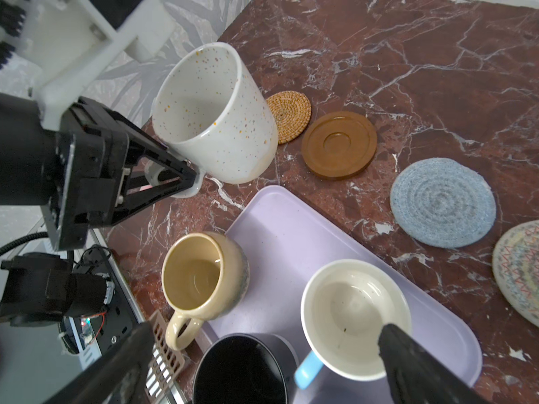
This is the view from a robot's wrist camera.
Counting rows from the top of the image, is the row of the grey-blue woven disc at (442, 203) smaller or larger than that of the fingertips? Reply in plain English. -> The row number is smaller for the grey-blue woven disc at (442, 203).
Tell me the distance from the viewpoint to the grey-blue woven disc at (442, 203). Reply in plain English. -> The distance between the lens and the grey-blue woven disc at (442, 203) is 10.9 inches.
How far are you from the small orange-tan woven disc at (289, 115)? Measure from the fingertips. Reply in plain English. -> The straight-line distance between the gripper tips and the small orange-tan woven disc at (289, 115) is 14.6 inches.
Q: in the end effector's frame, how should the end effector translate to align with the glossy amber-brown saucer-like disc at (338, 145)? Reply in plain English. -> The end effector points straight at the glossy amber-brown saucer-like disc at (338, 145) after shifting 4.7 inches to the right and 0.2 inches up.
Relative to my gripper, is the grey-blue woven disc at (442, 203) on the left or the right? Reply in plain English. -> To grasp the grey-blue woven disc at (442, 203), the jaws have to slide right.
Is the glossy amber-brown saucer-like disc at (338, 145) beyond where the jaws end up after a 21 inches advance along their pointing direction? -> no
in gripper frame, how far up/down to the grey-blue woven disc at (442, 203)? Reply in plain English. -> The up/down move of the end effector in its own frame that lines it up with the grey-blue woven disc at (442, 203) is 1.4 inches down.
